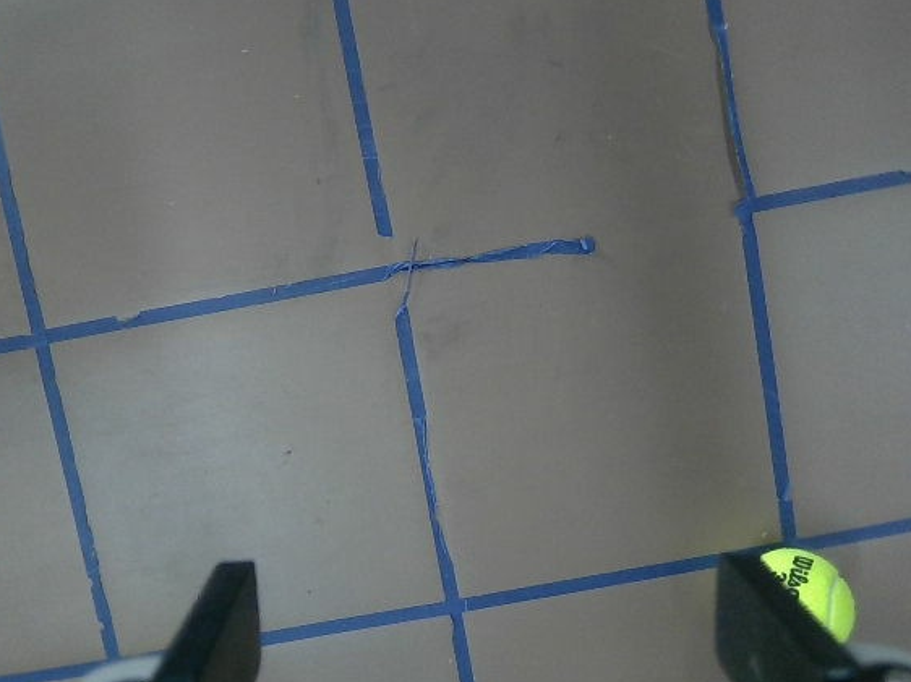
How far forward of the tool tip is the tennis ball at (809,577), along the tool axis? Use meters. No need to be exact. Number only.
0.31
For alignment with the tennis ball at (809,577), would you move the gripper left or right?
right
